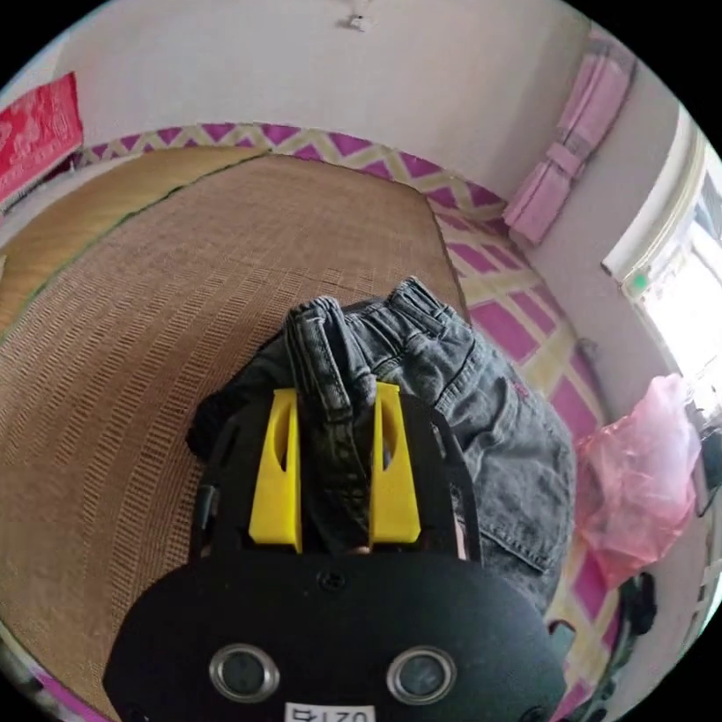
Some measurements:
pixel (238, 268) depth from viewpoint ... 410 millimeters
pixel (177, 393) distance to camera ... 242 millimeters
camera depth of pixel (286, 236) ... 520 millimeters
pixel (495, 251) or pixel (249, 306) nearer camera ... Pixel (249, 306)
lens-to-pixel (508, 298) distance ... 693 millimeters
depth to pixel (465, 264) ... 728 millimeters
